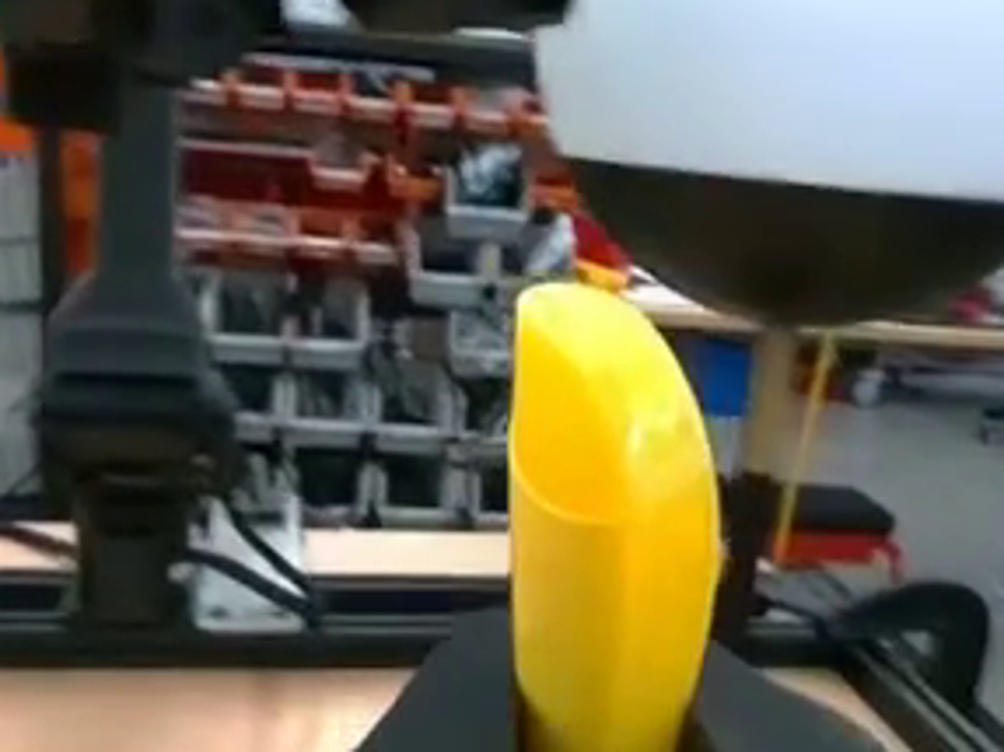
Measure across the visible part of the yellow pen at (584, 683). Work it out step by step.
Physical span ≈ 1.3 cm
Edge pixels: (516, 685), (698, 682)
Span in pixels = √((698 - 516)² + (685 - 682)²) = 182 px
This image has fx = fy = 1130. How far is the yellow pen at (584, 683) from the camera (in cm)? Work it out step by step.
Depth = focal length × physical span / span in pixels = 1130 × 1.3 / 182 = 8.1 cm
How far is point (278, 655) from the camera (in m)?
0.54
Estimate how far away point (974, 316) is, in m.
2.33
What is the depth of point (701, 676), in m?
0.09
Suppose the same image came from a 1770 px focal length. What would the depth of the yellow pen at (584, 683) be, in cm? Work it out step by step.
Depth = focal length × physical span / span in pixels = 1770 × 1.3 / 182 = 12.6 cm
